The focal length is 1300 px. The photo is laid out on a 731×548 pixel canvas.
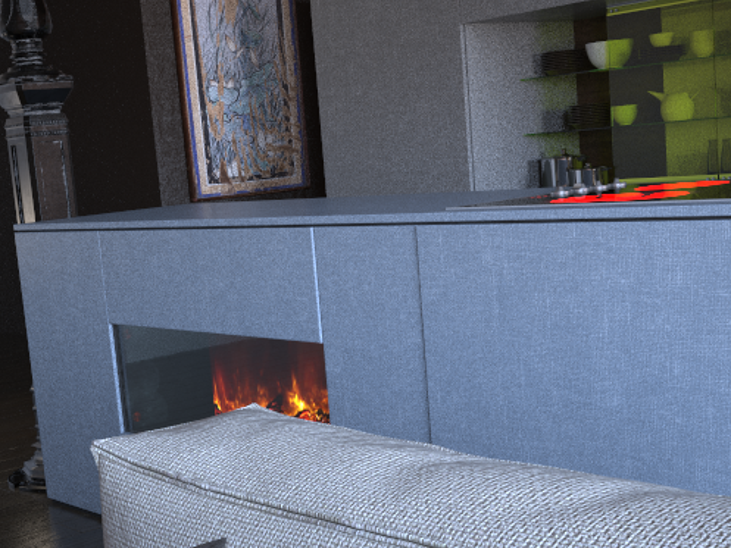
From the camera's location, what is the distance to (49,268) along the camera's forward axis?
3627 millimetres

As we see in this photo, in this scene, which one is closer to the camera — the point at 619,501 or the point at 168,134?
the point at 619,501

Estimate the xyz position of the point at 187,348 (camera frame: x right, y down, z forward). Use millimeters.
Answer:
(-438, 184, 3190)

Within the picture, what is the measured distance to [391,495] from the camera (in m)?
1.25

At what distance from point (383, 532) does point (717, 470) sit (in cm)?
103

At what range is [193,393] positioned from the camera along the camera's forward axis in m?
3.20

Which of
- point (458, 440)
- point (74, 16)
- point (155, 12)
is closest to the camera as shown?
point (458, 440)

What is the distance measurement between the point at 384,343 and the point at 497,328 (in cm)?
31

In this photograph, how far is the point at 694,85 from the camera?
5112 millimetres

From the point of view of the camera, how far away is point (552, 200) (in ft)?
8.08

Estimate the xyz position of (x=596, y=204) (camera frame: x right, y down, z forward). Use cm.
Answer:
(39, -11, 227)

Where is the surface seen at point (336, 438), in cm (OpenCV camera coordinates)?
(-3, 18, 146)

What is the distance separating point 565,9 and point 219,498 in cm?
424

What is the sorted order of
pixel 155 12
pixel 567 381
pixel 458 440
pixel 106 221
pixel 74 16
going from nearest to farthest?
pixel 567 381
pixel 458 440
pixel 106 221
pixel 155 12
pixel 74 16

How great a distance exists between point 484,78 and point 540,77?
0.24 meters

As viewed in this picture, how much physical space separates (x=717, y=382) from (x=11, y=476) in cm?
274

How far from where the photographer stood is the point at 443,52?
5.59 m

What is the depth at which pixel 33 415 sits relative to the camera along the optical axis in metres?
5.27

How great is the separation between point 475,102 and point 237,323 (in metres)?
2.81

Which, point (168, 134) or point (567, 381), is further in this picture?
point (168, 134)

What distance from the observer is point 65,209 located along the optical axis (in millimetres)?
4078

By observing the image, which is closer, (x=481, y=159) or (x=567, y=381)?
(x=567, y=381)

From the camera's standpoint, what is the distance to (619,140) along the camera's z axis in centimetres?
539
